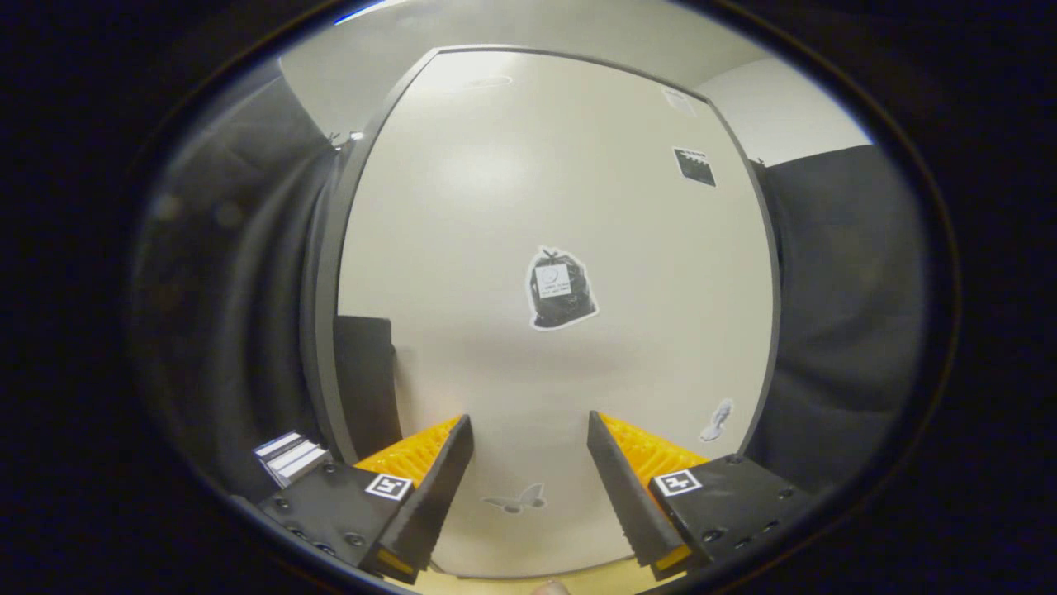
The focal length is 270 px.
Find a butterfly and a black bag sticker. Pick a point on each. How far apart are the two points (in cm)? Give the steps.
Butterfly: pixel (530, 498), depth ≈ 15.7 cm
Black bag sticker: pixel (559, 286), depth ≈ 16.4 cm
Difference across the image ≈ 18.2 cm
Depth difference = 16.4 - 15.7 = 0.7 cm
Distance = √(difference across the image² + depth difference²) = √(18.2² + 0.7²) = 18.2 cm
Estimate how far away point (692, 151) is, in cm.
18.5
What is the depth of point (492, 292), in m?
0.159
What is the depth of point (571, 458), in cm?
16.1
